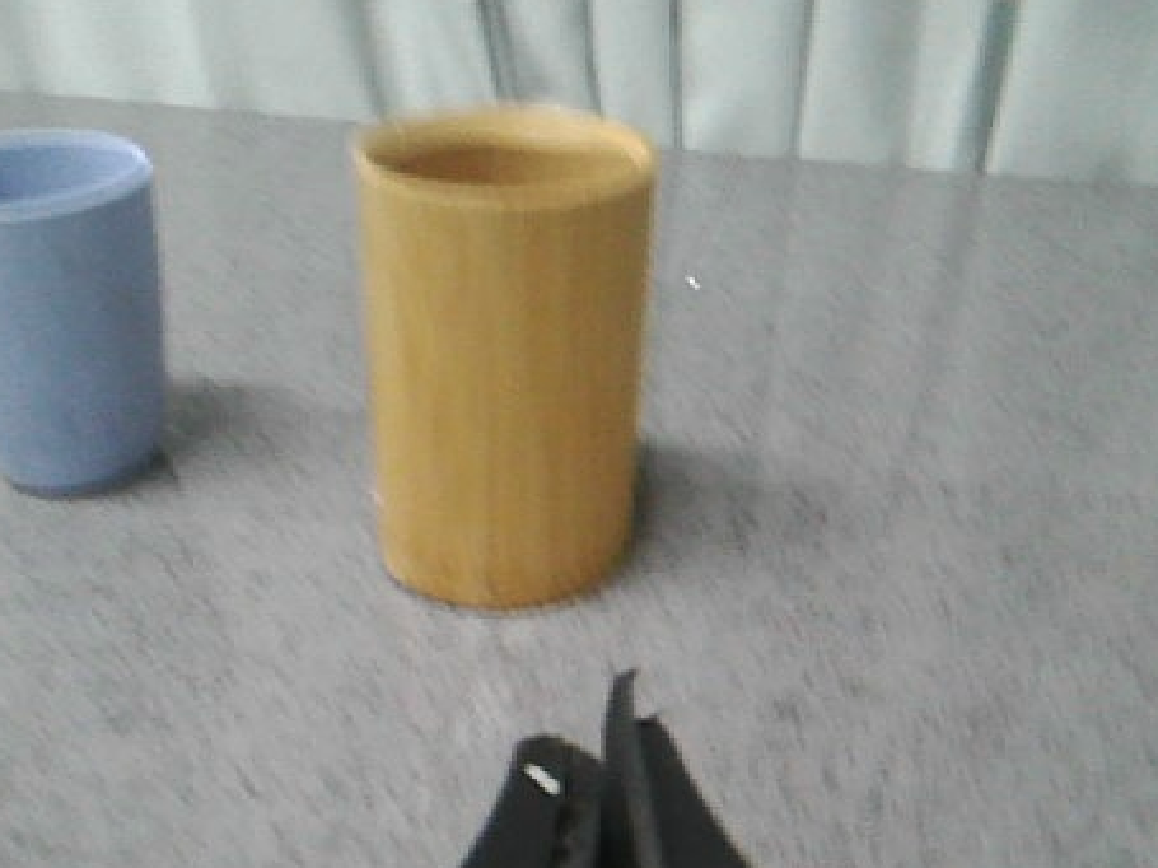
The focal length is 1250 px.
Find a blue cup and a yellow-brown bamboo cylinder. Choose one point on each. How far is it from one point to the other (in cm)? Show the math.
Blue cup: at (39, 286), depth ≈ 37.5 cm
Yellow-brown bamboo cylinder: at (505, 215), depth ≈ 30.4 cm
Offset in the image plane ≈ 14.2 cm
Depth offset = 37.5 - 30.4 = 7.1 cm
Distance = √(offset in the image plane² + depth offset²) = √(14.2² + 7.1²) = 15.9 cm
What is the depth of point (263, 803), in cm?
30.6
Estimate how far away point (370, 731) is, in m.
0.328
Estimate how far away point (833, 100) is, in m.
0.726
